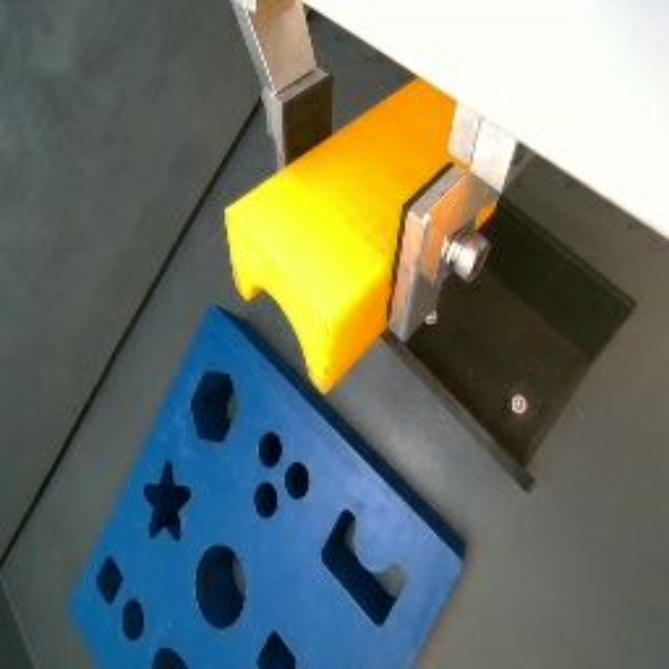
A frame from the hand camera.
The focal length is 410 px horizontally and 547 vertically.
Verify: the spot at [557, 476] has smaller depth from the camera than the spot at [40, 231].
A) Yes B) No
A) Yes
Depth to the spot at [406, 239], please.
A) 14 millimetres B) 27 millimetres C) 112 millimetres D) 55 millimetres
C) 112 millimetres
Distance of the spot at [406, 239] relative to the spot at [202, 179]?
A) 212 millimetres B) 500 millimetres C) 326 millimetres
C) 326 millimetres
